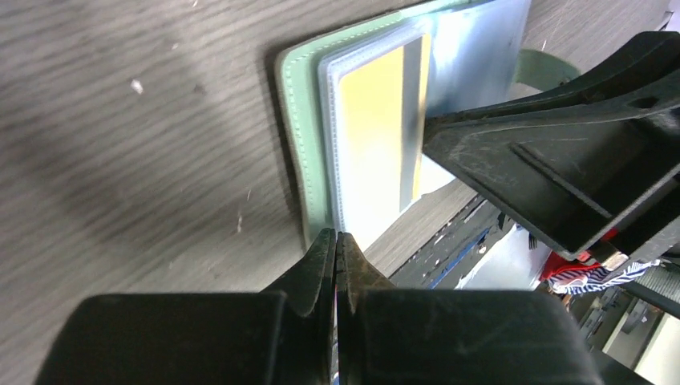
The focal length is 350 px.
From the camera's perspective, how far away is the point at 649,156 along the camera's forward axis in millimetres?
133

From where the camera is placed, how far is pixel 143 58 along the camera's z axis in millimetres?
82

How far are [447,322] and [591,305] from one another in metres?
6.337

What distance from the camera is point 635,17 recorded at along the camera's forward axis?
1.158 ft

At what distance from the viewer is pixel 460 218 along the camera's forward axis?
0.273m

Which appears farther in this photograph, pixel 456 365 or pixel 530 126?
pixel 530 126

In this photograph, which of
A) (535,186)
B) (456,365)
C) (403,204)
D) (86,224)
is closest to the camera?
(456,365)

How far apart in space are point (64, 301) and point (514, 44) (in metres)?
0.228

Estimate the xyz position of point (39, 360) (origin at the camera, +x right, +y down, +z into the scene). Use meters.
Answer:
(-0.086, 0.047, 0.098)

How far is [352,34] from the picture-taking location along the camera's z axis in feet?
0.383

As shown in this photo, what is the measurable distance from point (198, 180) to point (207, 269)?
0.036 m

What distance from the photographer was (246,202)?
4.83 inches

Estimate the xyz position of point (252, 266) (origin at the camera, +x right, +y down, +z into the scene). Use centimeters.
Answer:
(-3.5, 2.9, 14.0)

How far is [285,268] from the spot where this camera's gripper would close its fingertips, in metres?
0.027

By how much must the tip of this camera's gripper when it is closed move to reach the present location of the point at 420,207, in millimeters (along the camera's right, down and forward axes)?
(53, -10, 68)

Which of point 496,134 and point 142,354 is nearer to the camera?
point 142,354

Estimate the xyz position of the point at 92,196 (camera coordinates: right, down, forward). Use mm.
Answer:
(-64, 1, 88)

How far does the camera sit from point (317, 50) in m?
0.109

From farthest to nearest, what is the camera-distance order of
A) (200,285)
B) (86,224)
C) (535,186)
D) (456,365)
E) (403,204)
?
(403,204) > (535,186) > (200,285) > (86,224) > (456,365)

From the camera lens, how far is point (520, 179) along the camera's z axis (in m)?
0.148

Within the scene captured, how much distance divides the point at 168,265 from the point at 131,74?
0.200ft

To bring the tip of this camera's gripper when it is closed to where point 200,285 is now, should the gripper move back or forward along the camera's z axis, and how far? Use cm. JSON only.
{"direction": "back", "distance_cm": 2.4}

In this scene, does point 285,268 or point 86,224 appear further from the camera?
point 285,268

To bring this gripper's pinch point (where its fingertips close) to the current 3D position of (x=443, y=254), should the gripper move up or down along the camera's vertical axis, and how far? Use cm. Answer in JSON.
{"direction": "down", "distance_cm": 3.1}

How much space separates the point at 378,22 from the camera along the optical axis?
0.123 meters

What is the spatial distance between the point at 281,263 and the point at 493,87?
0.492ft
